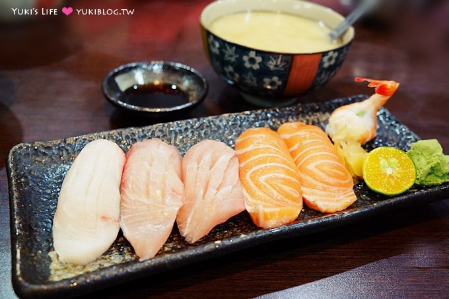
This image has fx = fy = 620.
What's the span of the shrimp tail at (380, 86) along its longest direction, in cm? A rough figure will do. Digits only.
3
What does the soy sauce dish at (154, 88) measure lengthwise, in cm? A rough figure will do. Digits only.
8
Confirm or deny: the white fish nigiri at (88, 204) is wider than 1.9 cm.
Yep.
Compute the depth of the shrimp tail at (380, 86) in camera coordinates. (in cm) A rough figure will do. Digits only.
40
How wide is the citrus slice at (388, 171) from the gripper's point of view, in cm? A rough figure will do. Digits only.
3
